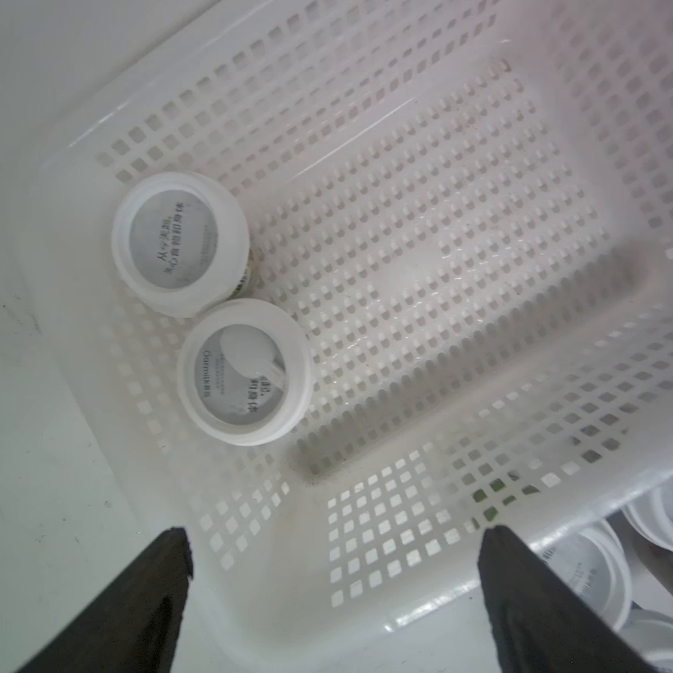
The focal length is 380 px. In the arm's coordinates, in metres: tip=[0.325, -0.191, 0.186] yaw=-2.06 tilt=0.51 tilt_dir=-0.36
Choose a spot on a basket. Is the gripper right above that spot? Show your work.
Basket: pixel (388, 618)
Where the gripper would land: (354, 416)
Error right in the image ≈ 0.017 m
Error up in the image ≈ -0.066 m
Image right, in the arm's axes = (cos(yaw), sin(yaw)) = (cos(-2.06), sin(-2.06)) = (-0.470, -0.883)
Image up, in the arm's axes = (-sin(yaw), cos(yaw)) = (0.883, -0.470)
Move = error right × image right + error up × image up = 0.017 × (-0.470, -0.883) + (-0.066) × (0.883, -0.470) = (-0.066, 0.016) m
Goal = tip + move = (0.325, -0.191) + (-0.066, 0.016) = (0.259, -0.175) m
Length of the move = √((-0.066)² + 0.016²) = 0.068 m
Lined up (within 0.02 m)? 0.068 ≥ 0.02, so no
